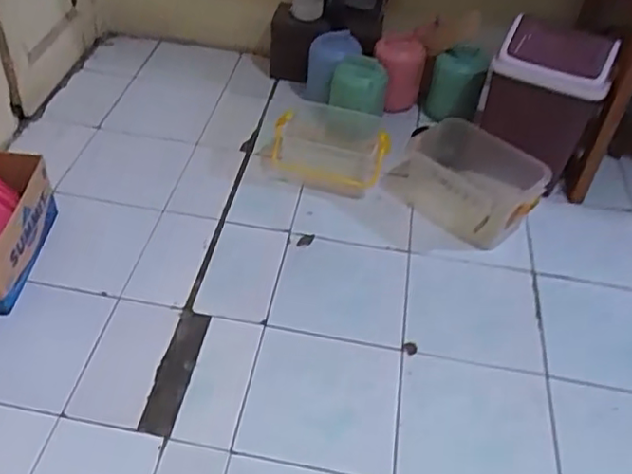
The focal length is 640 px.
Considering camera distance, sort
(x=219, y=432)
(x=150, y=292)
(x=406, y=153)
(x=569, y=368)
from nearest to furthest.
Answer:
(x=219, y=432) < (x=569, y=368) < (x=150, y=292) < (x=406, y=153)

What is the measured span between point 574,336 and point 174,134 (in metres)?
1.138

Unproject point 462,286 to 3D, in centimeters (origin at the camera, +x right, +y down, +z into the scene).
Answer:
(34.1, 11.6, 150.7)

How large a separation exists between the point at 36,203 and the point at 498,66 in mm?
1185

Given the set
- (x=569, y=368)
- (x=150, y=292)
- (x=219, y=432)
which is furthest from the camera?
(x=150, y=292)

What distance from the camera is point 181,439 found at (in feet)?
3.823

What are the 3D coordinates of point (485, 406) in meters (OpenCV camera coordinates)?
(0.330, 0.330, 1.266)

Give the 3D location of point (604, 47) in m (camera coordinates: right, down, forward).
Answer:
(0.688, -0.453, 1.553)

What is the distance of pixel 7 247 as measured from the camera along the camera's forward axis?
4.277 feet

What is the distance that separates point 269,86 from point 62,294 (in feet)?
3.236

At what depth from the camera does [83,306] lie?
1.352 m

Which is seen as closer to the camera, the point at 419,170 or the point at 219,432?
the point at 219,432

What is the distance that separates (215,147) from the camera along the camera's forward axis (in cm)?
174.3

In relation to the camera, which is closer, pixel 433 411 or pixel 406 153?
pixel 433 411

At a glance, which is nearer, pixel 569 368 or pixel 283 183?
pixel 569 368

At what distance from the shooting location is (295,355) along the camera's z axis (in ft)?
4.300

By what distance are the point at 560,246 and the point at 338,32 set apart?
2.804 feet

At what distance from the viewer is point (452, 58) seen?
1869 mm

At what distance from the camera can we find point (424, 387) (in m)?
1.298

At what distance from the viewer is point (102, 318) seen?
1341 millimetres

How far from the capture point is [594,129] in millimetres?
1745

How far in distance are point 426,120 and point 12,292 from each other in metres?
1.318

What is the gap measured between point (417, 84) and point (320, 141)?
1.576 feet
